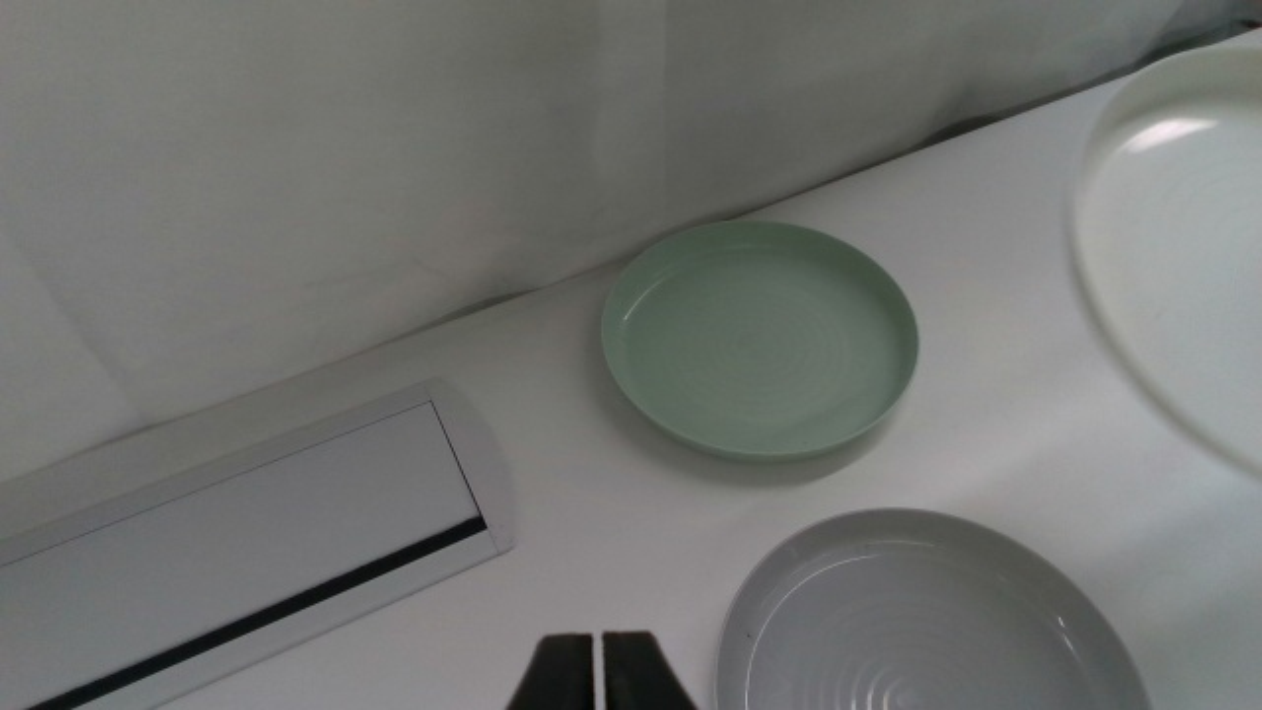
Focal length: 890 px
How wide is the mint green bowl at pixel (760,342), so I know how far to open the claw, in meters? Roughly 0.188 m.
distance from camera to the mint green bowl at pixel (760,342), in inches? Looks like 21.5 in.
